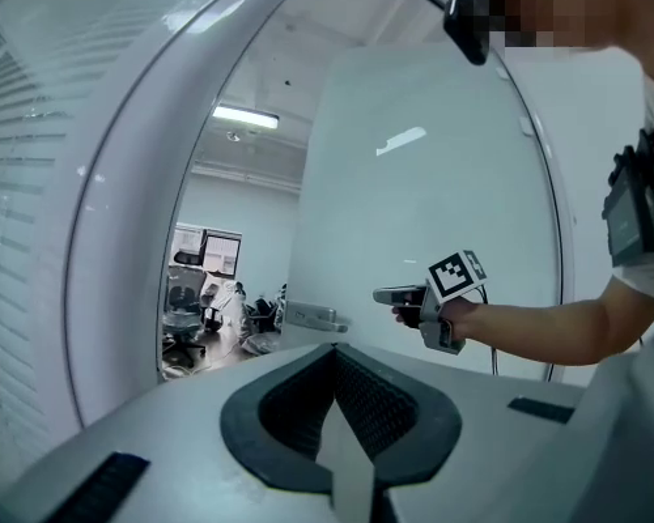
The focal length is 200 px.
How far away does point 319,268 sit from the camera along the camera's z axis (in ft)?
2.188

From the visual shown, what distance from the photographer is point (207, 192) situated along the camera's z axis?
3421mm

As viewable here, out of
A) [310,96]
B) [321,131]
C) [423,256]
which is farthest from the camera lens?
[310,96]

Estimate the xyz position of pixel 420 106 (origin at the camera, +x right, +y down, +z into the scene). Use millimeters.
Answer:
(354, -581, 580)

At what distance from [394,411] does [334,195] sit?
2.211ft

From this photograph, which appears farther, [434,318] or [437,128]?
[437,128]

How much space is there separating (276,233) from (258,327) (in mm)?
1853

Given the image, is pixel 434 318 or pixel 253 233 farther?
pixel 253 233

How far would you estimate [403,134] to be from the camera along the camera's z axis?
0.602 meters

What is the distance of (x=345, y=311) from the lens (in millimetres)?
625

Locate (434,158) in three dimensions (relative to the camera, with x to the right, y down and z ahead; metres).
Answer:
(0.352, -0.331, 0.548)

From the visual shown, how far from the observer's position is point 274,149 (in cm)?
321.2

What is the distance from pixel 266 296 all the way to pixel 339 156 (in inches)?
129.05

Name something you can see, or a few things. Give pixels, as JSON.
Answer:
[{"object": "handle", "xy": [311, 313]}]

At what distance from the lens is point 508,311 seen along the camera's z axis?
0.245 m

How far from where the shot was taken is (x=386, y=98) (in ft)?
2.092

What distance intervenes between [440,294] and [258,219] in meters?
3.822

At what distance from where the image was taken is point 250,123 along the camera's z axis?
2026 millimetres
